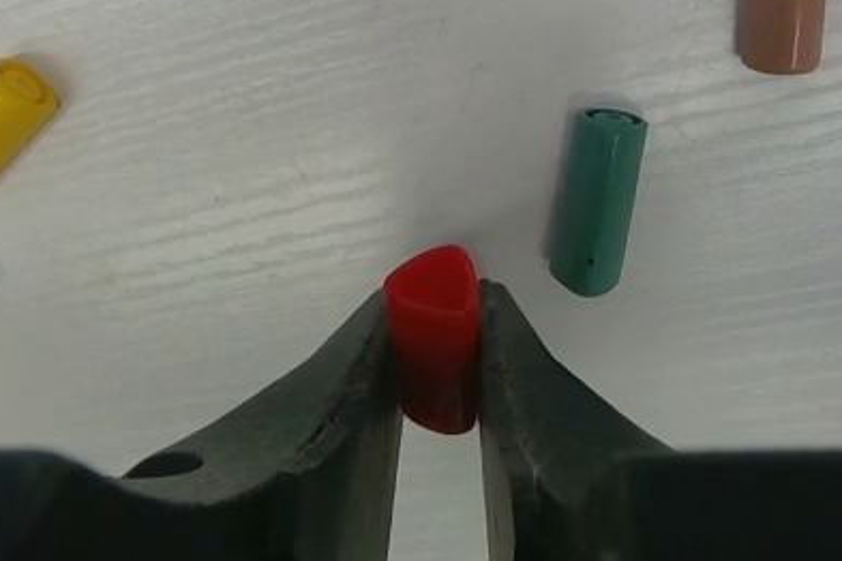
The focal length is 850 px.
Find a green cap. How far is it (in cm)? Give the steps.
Pixel: (596, 202)
Opposite edges: (578, 295), (613, 109)
Apparent span = sqrt((613 - 578)**2 + (295 - 109)**2) = 189 px
Actual span ~ 3.3 cm
Depth = focal length * actual span / apparent span = 850 * 3.3 / 189 = 14.8 cm
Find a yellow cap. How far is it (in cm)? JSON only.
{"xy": [9, 103], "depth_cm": 14.2}
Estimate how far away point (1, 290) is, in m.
0.164
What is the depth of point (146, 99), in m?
0.147
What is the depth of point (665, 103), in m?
0.142
